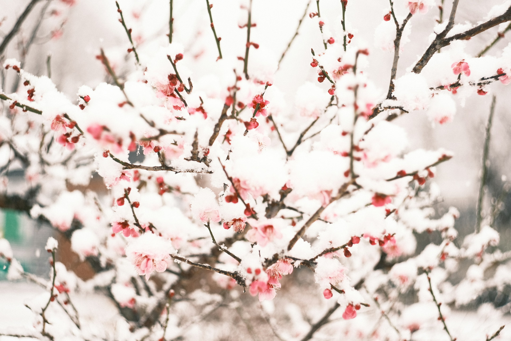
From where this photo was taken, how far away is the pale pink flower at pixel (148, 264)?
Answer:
24.1 centimeters
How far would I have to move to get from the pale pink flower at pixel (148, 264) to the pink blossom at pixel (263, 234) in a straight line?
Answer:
9.7 centimeters
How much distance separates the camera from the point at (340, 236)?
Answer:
25.2 centimeters
